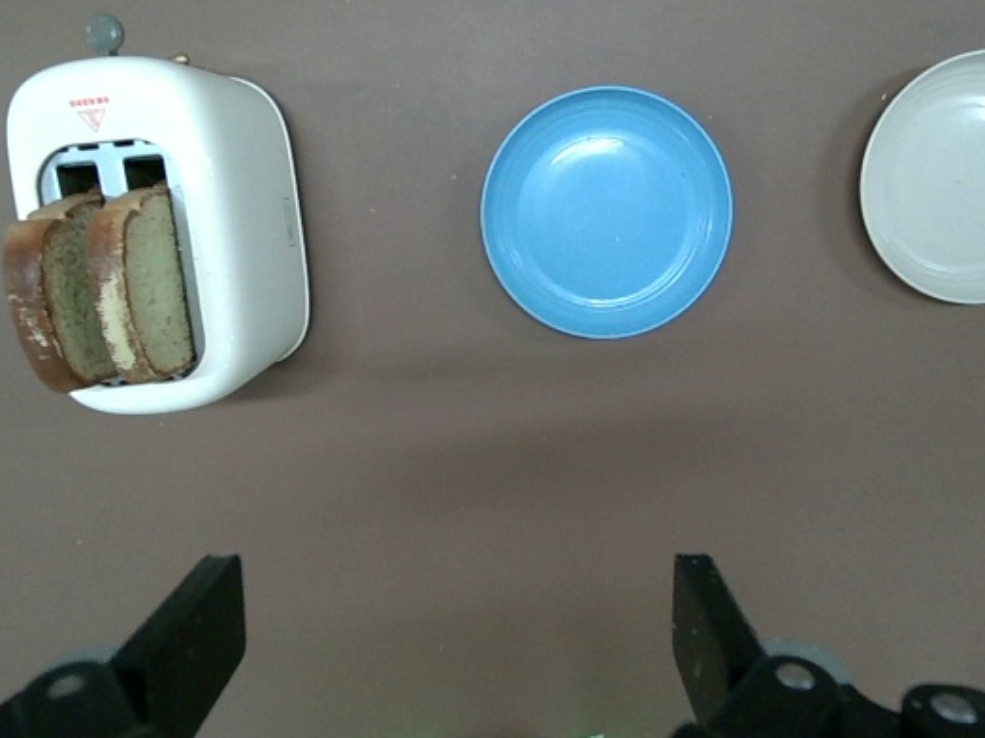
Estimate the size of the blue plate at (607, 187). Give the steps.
Physical span ≈ 19.9 cm
Edge pixels: (607, 87), (607, 337)
Apparent span = 337 − 87 = 250 px
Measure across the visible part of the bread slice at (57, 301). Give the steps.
Physical span ≈ 10.6 cm
Edge pixels: (50, 203), (65, 391)
Apparent span = √((65 − 50)² + (391 − 203)²) = 189 px
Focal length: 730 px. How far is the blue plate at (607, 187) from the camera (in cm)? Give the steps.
Depth = focal length × physical span / apparent span = 730 × 19.9 / 250 = 58.1 cm
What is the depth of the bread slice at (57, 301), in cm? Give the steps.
Depth = focal length × physical span / apparent span = 730 × 10.6 / 189 = 40.9 cm
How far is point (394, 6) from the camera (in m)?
0.577
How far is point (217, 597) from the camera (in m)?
0.137
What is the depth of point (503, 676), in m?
0.670
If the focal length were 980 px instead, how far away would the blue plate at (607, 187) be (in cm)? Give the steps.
Depth = focal length × physical span / apparent span = 980 × 19.9 / 250 = 78.0 cm
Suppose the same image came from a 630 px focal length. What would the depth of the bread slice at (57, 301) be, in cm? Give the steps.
Depth = focal length × physical span / apparent span = 630 × 10.6 / 189 = 35.3 cm
